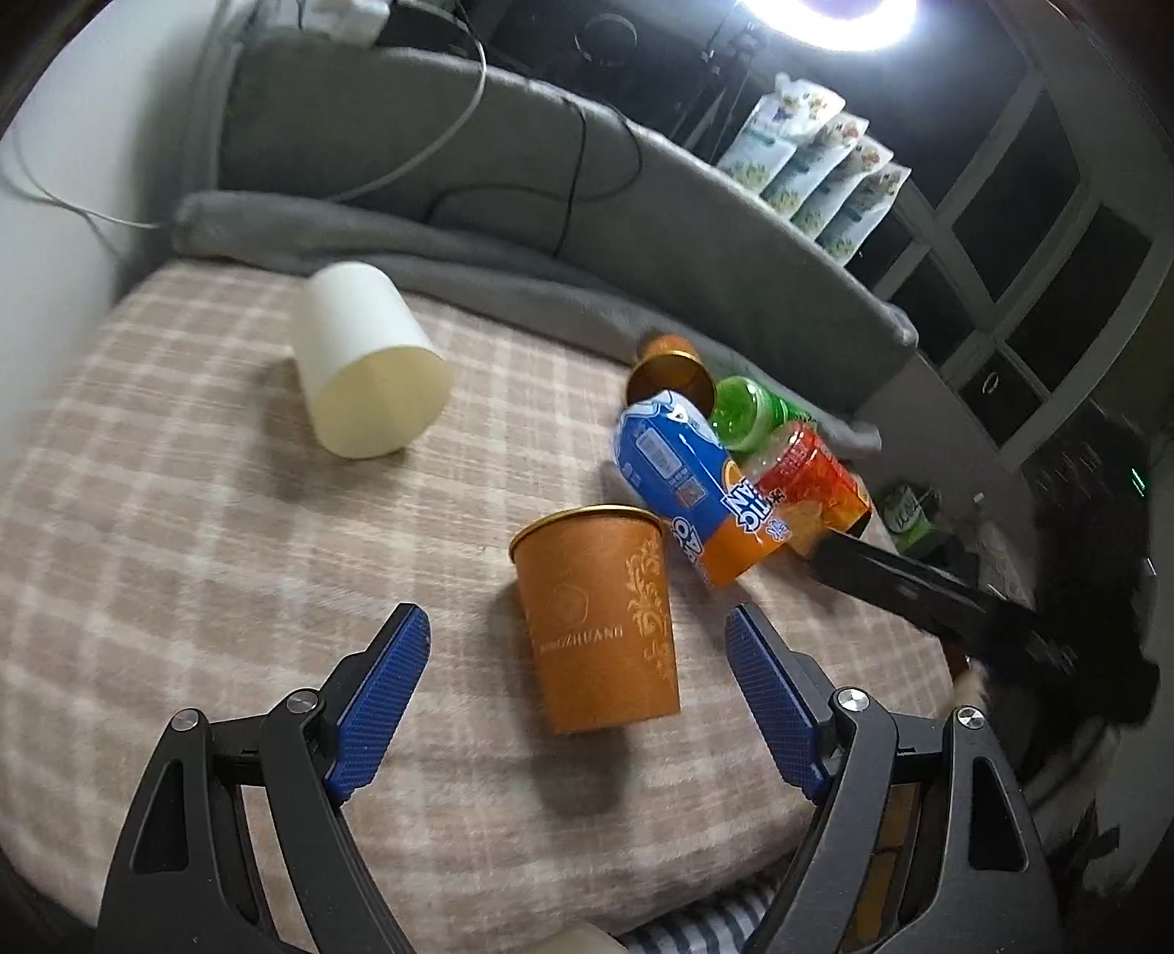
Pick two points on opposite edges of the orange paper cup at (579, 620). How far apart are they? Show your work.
Actual span ≈ 5.7 cm
Edges: (528, 630), (668, 604)
Span in pixels = √((668 - 528)² + (630 - 604)²) = 142 px
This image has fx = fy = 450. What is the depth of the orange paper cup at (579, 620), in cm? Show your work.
Distance = focal length · actual span / span in pixels = 450 · 5.7 / 142 = 18.1 cm
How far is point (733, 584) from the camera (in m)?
0.29
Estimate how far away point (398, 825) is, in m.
0.12
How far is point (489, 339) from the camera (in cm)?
33.8
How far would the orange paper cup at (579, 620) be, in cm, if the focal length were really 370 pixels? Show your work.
Distance = focal length · actual span / span in pixels = 370 · 5.7 / 142 = 14.9 cm
